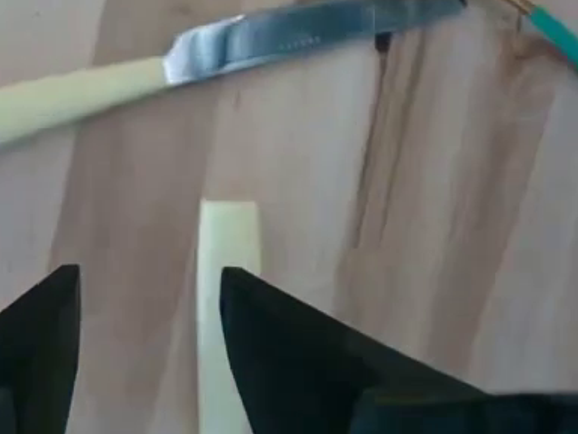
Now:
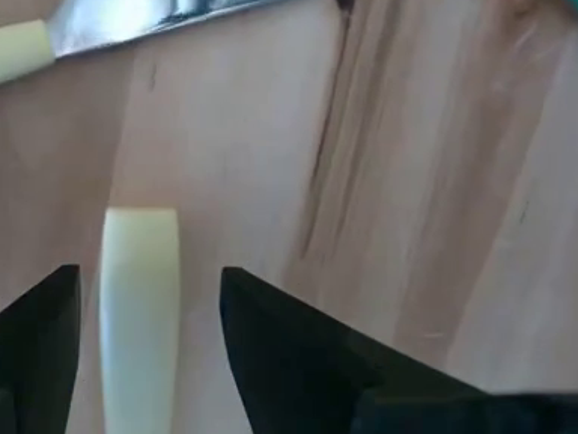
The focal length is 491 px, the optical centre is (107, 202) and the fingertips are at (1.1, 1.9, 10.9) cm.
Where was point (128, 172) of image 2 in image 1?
[217, 174]
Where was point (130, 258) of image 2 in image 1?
[219, 244]
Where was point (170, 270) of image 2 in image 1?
[252, 255]
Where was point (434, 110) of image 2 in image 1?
[454, 131]
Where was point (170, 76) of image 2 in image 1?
[250, 100]
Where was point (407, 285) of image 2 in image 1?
[438, 277]
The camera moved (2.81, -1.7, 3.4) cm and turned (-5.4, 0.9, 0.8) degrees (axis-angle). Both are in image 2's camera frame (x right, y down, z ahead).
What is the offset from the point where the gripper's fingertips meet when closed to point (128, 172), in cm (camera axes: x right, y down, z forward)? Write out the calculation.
Same point in image 1: (217, 174)
Lens distortion: small
With the camera's turn undone = (217, 174) rotated by (5.4, -0.9, -0.8) degrees = (209, 126)
Shift in x = 209 − 128 = 81 px
Pixels from centre = 209 − 107 = 102 px
Depth = (focal length × move right − pixels from centre × move ahead) ÷ shift = (491 × 2.81 − 102 × 3.4) ÷ 81 = (1379.71 − 346.8) ÷ 81 = 1032.91 ÷ 81 = 12.8 cm
Right of the camera = (x − centre x) × depth ÷ focal length = (128 − 107) × 12.8 ÷ 491 = 0.5 cm
Down from the camera = (y − centre y) × depth ÷ focal length = (172 − 202) × 12.8 ÷ 491 = -0.8 cm
Offset = (right, down, depth) − fingertips = (0.5, -0.8, 12.8) − (1.1, 1.9, 10.9) = (-0.6, -2.7, 1.9) cm
Between the fingers? no
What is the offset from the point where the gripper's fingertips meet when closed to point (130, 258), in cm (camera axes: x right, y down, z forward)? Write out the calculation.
Same point in image 1: (219, 244)
Lens distortion: small
With the camera's turn undone = (219, 244) rotated by (5.4, -0.9, -0.8) degrees = (211, 196)
Shift in x = 211 − 130 = 81 px
Pixels from centre = 211 − 107 = 104 px
Depth = (focal length × move right − pixels from centre × move ahead) ÷ shift = (491 × 2.81 − 104 × 3.4) ÷ 81 = (1379.71 − 353.6) ÷ 81 = 1026.11 ÷ 81 = 12.7 cm
Right of the camera = (x − centre x) × depth ÷ focal length = (130 − 107) × 12.7 ÷ 491 = 0.6 cm
Down from the camera = (y − centre y) × depth ÷ focal length = (258 − 202) × 12.7 ÷ 491 = 1.4 cm
Offset = (right, down, depth) − fingertips = (0.6, 1.4, 12.7) − (1.1, 1.9, 10.9) = (-0.5, -0.5, 1.8) cm
Between the fingers? no
